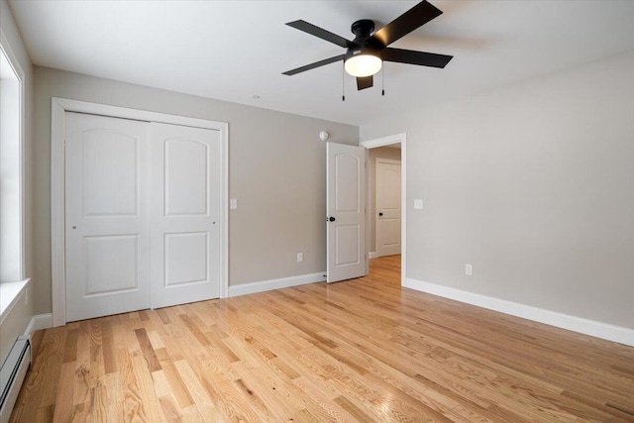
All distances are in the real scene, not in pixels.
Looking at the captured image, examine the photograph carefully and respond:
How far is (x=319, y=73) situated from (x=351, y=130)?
2.06 meters

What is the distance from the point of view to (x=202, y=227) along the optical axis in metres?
3.67

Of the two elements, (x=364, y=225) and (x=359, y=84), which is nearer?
(x=359, y=84)

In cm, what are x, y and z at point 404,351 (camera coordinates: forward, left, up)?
(240, -68, -109)

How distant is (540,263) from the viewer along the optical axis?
3061mm

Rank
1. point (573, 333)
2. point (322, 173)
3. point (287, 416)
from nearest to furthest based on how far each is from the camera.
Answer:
point (287, 416)
point (573, 333)
point (322, 173)

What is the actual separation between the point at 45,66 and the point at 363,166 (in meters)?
3.89

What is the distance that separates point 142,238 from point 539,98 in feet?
14.2

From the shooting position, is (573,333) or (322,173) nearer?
(573,333)

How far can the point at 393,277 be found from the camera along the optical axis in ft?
16.0

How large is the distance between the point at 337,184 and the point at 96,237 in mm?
2995

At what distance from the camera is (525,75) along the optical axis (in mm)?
3033

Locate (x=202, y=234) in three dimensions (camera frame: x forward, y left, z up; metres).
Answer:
(3.67, 1.36, -0.27)

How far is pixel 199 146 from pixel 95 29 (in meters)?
1.52

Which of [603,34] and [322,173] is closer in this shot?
[603,34]

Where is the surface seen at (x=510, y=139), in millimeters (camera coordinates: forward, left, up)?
(3266, -2048, 765)

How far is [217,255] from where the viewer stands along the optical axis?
3.76 meters

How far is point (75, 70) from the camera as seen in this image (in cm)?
293

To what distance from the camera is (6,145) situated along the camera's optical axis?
227 centimetres

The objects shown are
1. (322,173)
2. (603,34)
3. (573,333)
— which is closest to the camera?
(603,34)

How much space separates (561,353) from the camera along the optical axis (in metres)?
2.39

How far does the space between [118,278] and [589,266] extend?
14.8ft

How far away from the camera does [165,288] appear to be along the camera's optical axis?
345 cm
